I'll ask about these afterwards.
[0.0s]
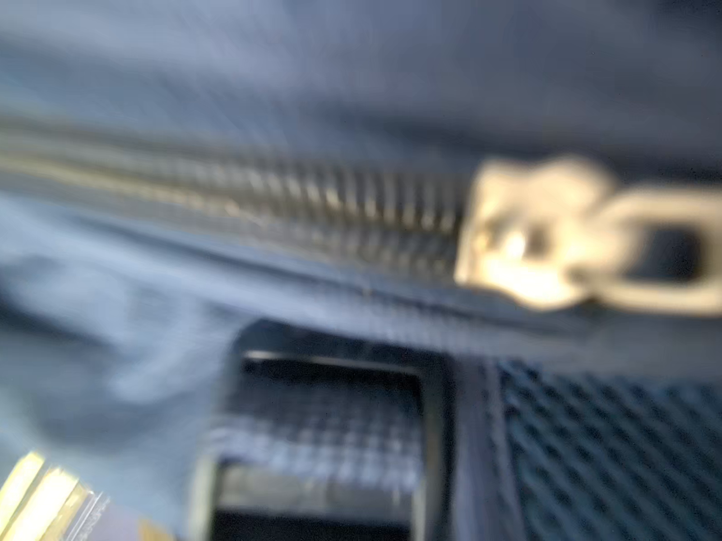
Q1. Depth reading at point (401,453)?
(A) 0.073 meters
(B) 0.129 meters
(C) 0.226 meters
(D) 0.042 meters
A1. A

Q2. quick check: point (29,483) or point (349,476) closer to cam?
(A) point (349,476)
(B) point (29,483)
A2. A

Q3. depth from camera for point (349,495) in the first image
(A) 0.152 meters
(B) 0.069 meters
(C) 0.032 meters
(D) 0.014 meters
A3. B

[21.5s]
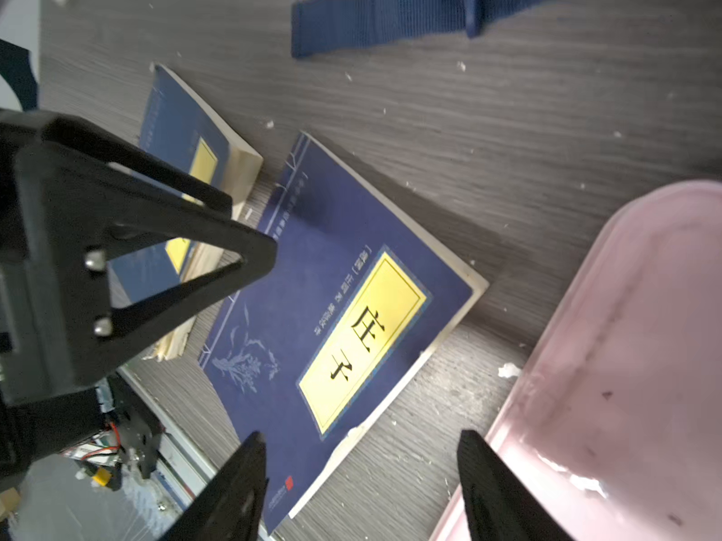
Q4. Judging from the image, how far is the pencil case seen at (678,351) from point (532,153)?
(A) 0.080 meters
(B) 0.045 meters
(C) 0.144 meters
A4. A

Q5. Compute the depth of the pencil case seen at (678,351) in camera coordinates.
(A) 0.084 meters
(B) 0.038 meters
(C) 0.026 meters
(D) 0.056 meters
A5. A

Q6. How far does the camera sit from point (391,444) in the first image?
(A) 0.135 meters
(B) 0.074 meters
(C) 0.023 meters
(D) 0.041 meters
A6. B

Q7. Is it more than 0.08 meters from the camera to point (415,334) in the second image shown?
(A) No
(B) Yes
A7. B

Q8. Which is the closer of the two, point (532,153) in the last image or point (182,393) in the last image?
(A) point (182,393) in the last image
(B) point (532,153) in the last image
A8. B

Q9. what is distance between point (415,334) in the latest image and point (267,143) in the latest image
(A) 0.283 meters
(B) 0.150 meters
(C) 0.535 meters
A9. B

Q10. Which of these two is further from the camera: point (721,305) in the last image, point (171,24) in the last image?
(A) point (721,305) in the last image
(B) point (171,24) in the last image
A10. B

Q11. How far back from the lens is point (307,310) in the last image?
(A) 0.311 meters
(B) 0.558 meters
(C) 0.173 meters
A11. C

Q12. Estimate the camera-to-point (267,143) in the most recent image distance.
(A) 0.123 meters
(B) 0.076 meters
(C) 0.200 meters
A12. C

